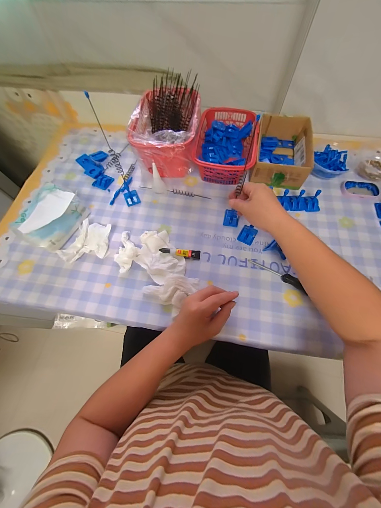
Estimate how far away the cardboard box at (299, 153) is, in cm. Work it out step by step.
Opposite edges: (279, 115), (279, 188)
Physical size ≈ 18.9 cm
Size in pixels = 188 - 115 = 73 px
Focal length ≈ 190 px
Distance from the camera = focal length × physical size / size in pixels = 190 × 18.9 / 73 = 49.2 cm
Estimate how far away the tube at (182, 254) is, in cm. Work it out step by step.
Opposite edges: (159, 251), (200, 254)
Physical size ≈ 9.0 cm
Size in pixels = √((200 - 159)² + (254 - 251)²) = 41 px
Distance from the camera = focal length × physical size / size in pixels = 190 × 9.0 / 41 = 41.7 cm
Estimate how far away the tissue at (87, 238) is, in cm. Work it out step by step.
Opposite edges: (56, 251), (107, 251)
Physical size ≈ 11.4 cm
Size in pixels = 107 - 56 = 51 px
Distance from the camera = focal length × physical size / size in pixels = 190 × 11.4 / 51 = 42.5 cm
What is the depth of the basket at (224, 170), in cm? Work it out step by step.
Opposite edges: (225, 107), (225, 184)
Physical size ≈ 20.4 cm
Size in pixels = 184 - 107 = 77 px
Distance from the camera = focal length × physical size / size in pixels = 190 × 20.4 / 77 = 50.3 cm
